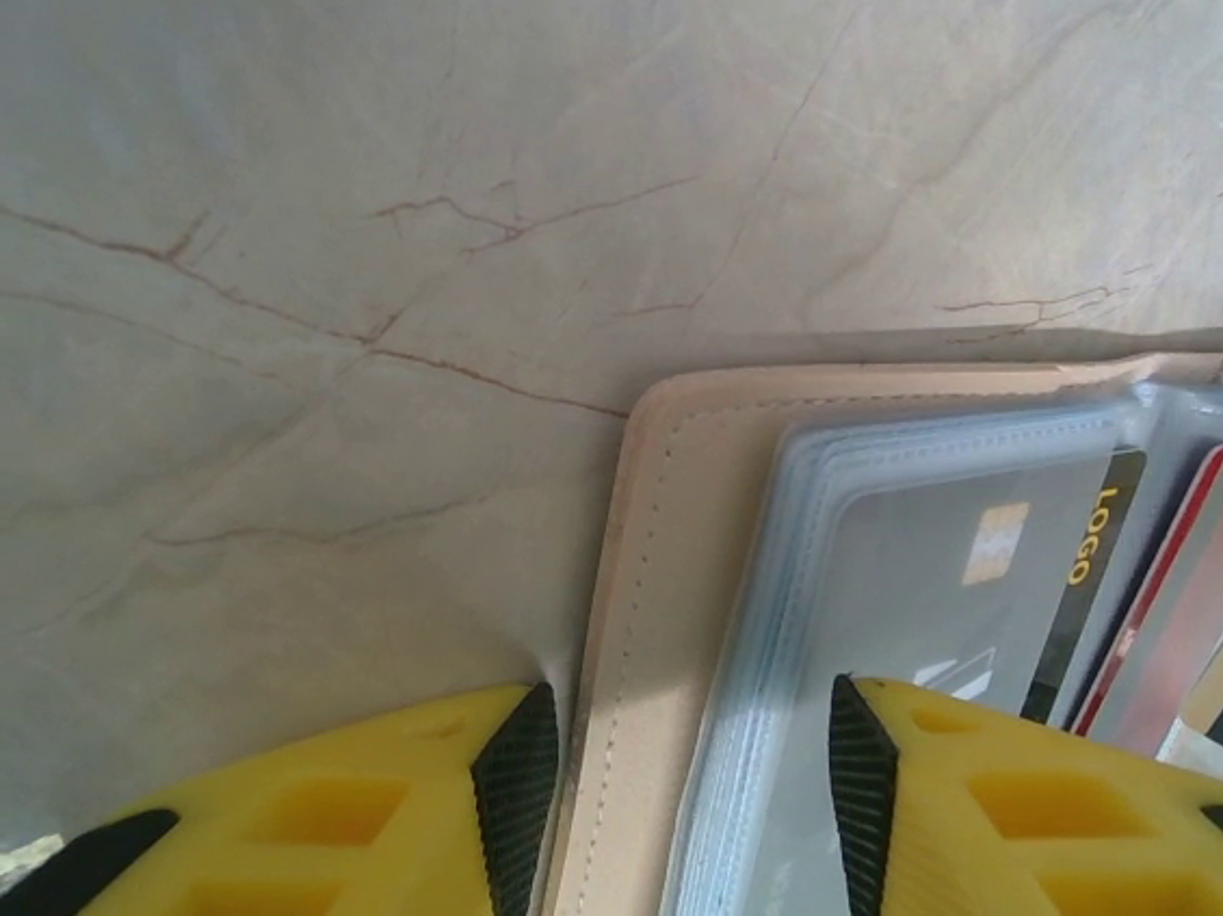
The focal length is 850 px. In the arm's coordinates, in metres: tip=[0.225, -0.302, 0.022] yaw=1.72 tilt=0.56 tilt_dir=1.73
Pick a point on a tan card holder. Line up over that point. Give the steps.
Tan card holder: at (650, 592)
Where the gripper would land: (674, 705)
Error right in the picture ≈ -0.003 m
Error up in the picture ≈ 0.016 m
Picture right, in the arm's axes = (cos(yaw), sin(yaw)) = (cos(1.72), sin(1.72)) = (-0.149, 0.989)
Picture up, in the arm's axes = (-sin(yaw), cos(yaw)) = (-0.989, -0.149)
Move = error right * picture right + error up * picture up = -0.003 * (-0.149, 0.989) + 0.016 * (-0.989, -0.149) = (-0.015, -0.005) m
New position = tip + move = (0.225, -0.302) + (-0.015, -0.005) = (0.210, -0.307) m
Length of the move = sqrt((-0.015)^2 + (-0.005)^2) = 0.016 m
Lined up before moving (within 0.02 m)? 0.016 < 0.02, so yes
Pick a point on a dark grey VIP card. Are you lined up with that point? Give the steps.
Dark grey VIP card: at (953, 592)
Where the gripper would land: (674, 705)
Error right in the picture ≈ 0.035 m
Error up in the picture ≈ 0.005 m
Picture right, in the arm's axes = (cos(yaw), sin(yaw)) = (cos(1.72), sin(1.72)) = (-0.149, 0.989)
Picture up, in the arm's axes = (-sin(yaw), cos(yaw)) = (-0.989, -0.149)
Move = error right * picture right + error up * picture up = 0.035 * (-0.149, 0.989) + 0.005 * (-0.989, -0.149) = (-0.010, 0.034) m
New position = tip + move = (0.225, -0.302) + (-0.010, 0.034) = (0.215, -0.268) m
Length of the move = sqrt((-0.010)^2 + 0.034^2) = 0.035 m
Lined up (within 0.02 m)? 0.035 >= 0.02, so no
